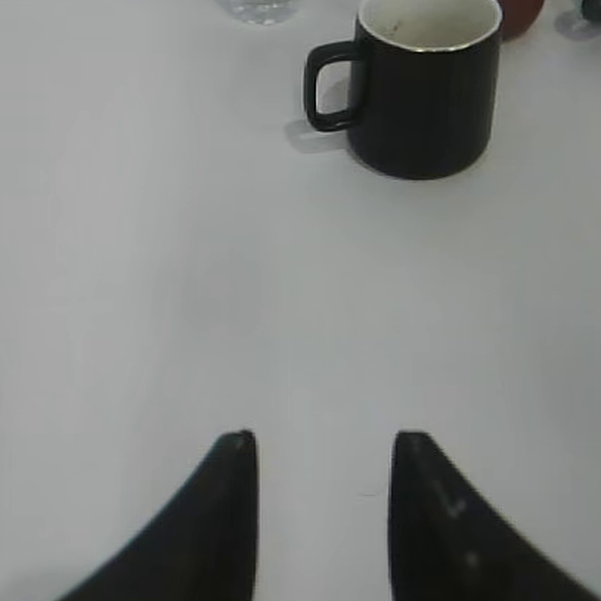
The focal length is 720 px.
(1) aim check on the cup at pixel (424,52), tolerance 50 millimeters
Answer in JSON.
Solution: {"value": false}
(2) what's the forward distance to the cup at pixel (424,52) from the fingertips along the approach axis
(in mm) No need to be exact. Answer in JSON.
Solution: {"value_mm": 305}
